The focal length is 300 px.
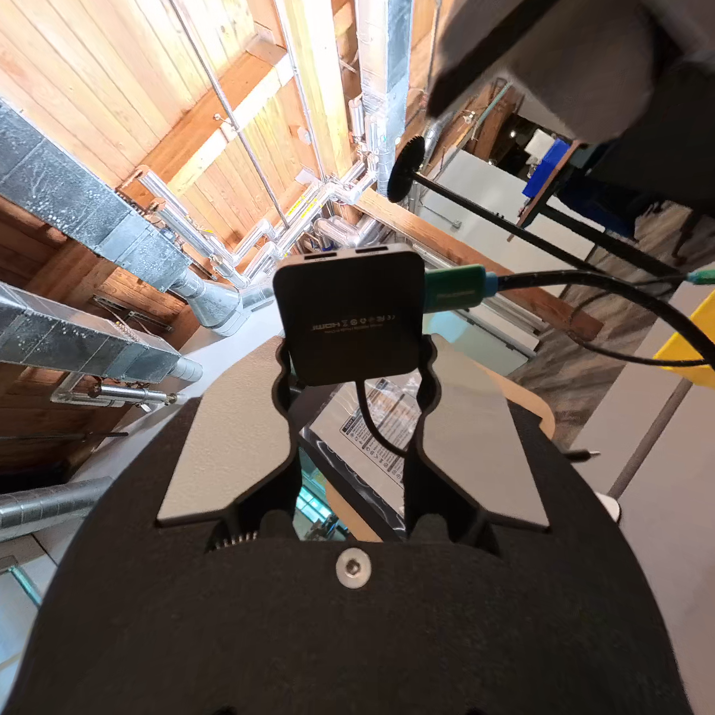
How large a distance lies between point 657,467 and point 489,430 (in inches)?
19.70

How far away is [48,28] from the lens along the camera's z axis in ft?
4.824

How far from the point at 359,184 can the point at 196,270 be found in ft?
6.098

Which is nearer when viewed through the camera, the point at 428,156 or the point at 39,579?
the point at 39,579

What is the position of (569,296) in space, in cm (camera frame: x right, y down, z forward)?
(309.0, -88.2, 437.1)

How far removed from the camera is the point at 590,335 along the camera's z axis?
8.871ft

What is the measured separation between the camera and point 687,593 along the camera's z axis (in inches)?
11.10

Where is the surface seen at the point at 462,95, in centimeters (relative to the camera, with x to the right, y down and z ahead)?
(3.4, -8.6, 9.8)

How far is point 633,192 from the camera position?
7.321 feet

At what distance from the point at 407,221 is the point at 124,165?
94.13 inches

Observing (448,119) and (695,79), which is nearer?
(695,79)

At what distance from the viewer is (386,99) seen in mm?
2506

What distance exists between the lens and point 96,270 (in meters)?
2.012

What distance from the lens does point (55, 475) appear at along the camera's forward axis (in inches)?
116.93

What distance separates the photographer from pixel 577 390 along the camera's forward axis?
7.781ft

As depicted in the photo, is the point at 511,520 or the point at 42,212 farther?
the point at 42,212

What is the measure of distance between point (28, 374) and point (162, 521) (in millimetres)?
3435

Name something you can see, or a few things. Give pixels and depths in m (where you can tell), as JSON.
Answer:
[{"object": "thin black lead", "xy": [371, 418]}, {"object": "black switch", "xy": [348, 313], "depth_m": 0.121}, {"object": "thick black cable", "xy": [623, 285]}, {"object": "grey table", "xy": [657, 542], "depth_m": 0.335}, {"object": "wooden ceiling", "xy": [116, 89], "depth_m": 1.791}, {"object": "yellow bin", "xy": [688, 352]}]
